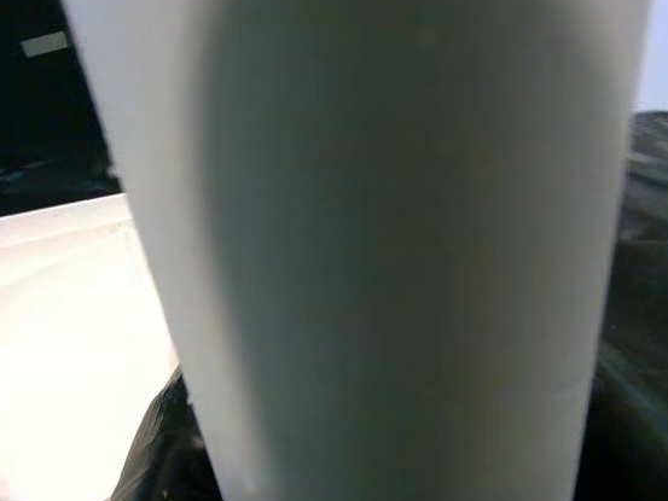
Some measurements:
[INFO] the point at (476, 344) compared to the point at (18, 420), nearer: the point at (476, 344)
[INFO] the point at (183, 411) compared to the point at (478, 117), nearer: the point at (478, 117)
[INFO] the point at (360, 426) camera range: 54 mm
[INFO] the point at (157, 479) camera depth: 61 mm
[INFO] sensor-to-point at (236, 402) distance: 57 mm
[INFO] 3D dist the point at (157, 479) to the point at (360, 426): 27 mm
